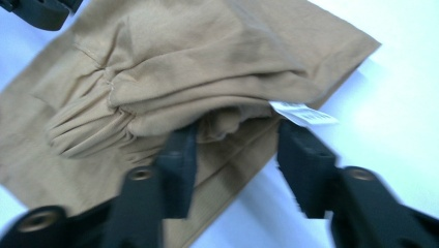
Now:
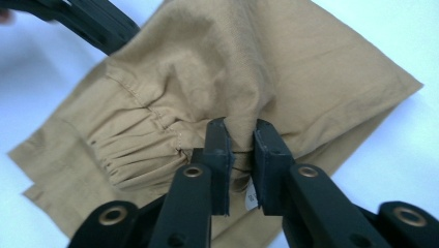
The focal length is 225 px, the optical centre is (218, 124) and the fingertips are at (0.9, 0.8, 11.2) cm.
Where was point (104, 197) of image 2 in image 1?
[68, 169]
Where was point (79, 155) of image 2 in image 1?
[40, 128]
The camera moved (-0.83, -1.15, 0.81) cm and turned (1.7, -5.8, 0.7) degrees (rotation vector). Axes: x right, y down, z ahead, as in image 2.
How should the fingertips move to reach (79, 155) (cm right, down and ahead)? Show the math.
Same point in image 1: (40, 128)
Lens distortion: small
With the camera's turn undone = (40, 128) rotated by (-1.7, 5.8, -0.7) degrees = (74, 136)
Parallax in y = 136 − 155 = -19 px
Pixels from centre = 136 − 124 = 12 px
Depth = (focal length × move down − pixels from centre × move ahead) / parallax = (225 × (-1.15) − 12 × 0.81) / (-19) = (-258.75 − 9.72) / (-19) = -268.47 / (-19) = 14.1 cm
Right of the camera = (x − centre x) × depth / focal length = (79 − 218) × 14.1 / 225 = -8.7 cm
Down from the camera = (y − centre y) × depth / focal length = (155 − 124) × 14.1 / 225 = 1.9 cm
From the fingertips = (right, down, depth) − fingertips = (-8.7, 1.9, 14.1) − (0.9, 0.8, 11.2) = (-9.6, 1.1, 2.9) cm
Between the fingers? no
